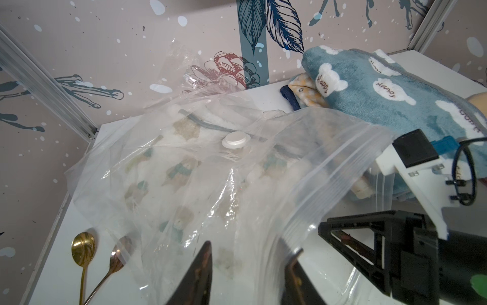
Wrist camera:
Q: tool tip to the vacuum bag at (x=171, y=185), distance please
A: It measures 292mm.
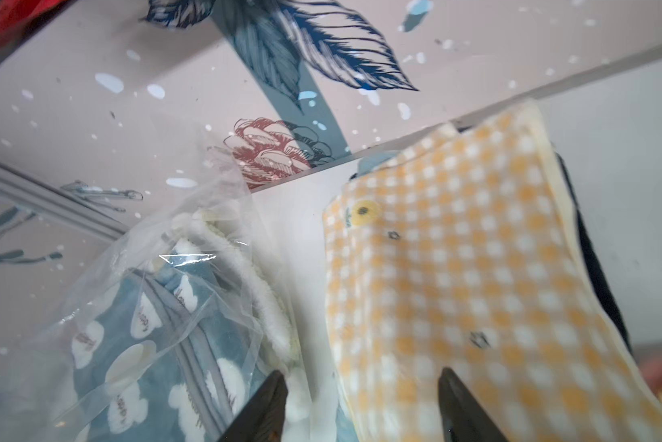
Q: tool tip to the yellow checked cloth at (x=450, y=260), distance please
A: It measures 172mm.
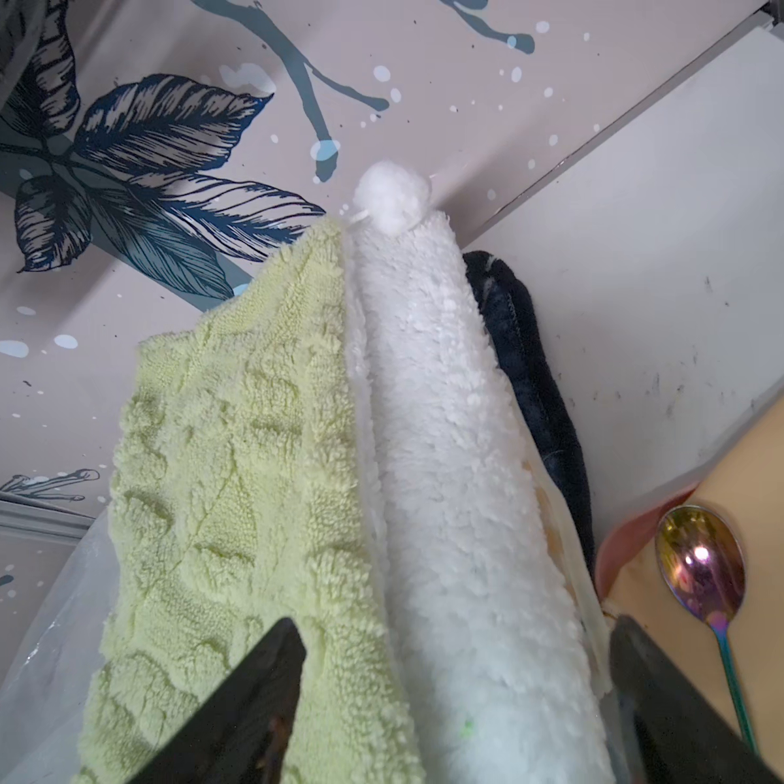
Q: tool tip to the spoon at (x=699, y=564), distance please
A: It measures 180mm.
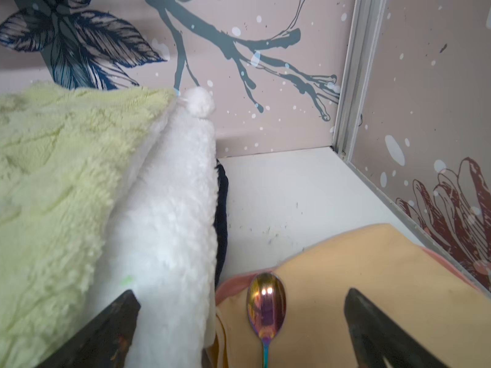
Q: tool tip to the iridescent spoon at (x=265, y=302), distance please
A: It measures 121mm.
